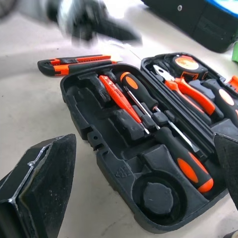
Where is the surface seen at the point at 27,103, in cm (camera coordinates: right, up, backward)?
(-13.2, 2.2, -28.1)

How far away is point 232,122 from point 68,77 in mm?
257

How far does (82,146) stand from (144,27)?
0.402 meters

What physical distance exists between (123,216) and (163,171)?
65mm

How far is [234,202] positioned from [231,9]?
0.483 metres

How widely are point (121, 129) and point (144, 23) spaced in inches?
15.67

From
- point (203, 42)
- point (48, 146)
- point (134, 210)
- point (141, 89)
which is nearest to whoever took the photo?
point (48, 146)

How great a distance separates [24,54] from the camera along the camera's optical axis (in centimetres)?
35.5

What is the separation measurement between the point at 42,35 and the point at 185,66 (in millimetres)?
293

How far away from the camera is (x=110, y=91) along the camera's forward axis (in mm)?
292

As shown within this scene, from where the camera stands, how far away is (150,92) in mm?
313

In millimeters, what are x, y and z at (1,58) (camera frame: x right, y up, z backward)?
(-204, 105, -337)

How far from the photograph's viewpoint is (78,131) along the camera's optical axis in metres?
0.249

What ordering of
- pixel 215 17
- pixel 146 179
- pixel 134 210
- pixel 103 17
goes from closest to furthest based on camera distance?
pixel 134 210 < pixel 146 179 < pixel 103 17 < pixel 215 17

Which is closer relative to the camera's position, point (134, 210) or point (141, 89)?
point (134, 210)

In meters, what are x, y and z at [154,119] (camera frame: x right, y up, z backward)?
(0.049, -0.001, -0.272)

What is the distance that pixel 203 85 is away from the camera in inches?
13.58

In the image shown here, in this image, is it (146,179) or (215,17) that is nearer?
(146,179)

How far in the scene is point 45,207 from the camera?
0.214ft

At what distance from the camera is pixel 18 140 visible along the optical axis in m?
0.241

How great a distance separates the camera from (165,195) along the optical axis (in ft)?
0.677

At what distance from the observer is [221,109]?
311mm

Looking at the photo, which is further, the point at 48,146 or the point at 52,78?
the point at 52,78
